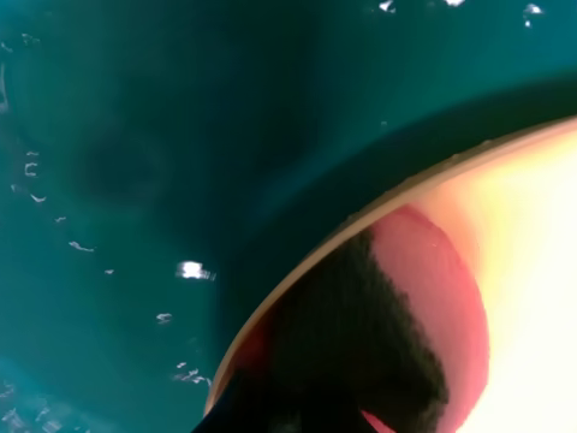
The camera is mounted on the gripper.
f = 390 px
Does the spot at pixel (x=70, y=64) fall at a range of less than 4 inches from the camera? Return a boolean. true
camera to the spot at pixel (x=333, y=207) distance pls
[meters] 0.086 meters
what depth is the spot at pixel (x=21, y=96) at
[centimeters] 7.8 centimeters
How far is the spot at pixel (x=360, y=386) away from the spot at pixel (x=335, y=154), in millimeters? 45 millimeters
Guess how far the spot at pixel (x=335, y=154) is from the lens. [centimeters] 8.0 centimeters
